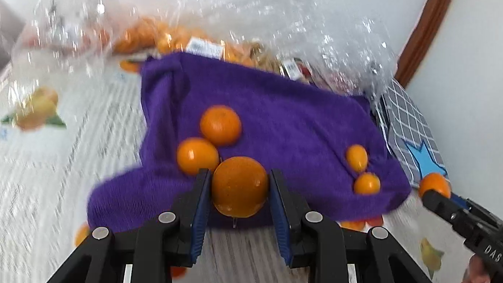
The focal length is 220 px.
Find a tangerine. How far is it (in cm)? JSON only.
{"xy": [219, 124], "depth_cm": 21.6}
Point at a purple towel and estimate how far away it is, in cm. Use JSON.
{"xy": [300, 129], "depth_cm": 30.4}
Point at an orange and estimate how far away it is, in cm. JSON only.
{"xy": [239, 184], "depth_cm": 10.8}
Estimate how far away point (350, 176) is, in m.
0.262
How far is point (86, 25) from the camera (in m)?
0.221
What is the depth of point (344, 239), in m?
0.068
